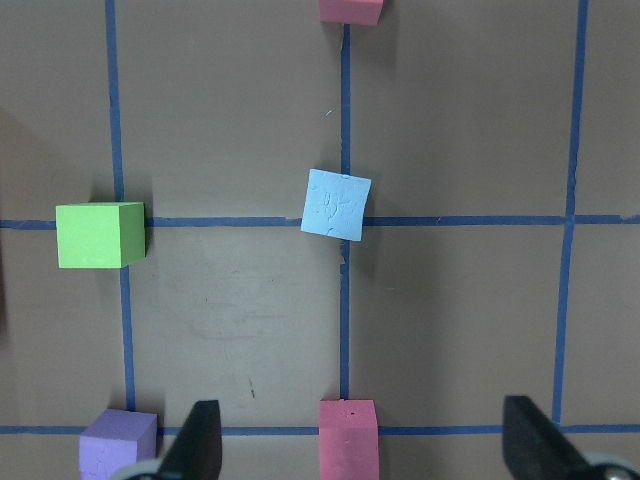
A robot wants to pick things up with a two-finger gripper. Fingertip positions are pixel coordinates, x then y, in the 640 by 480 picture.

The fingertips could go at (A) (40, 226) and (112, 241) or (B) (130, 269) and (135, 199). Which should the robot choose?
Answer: B

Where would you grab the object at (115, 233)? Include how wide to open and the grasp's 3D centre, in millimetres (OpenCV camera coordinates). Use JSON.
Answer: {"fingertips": [[95, 274], [101, 192]], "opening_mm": 86, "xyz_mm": [-230, -8, 474]}

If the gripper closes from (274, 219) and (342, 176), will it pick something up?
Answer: No

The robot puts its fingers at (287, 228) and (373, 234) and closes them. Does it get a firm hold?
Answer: Yes

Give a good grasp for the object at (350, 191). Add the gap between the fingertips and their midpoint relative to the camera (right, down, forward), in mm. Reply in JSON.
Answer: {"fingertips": [[296, 197], [372, 211]], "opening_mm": 78, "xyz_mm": [12, -38, 469]}

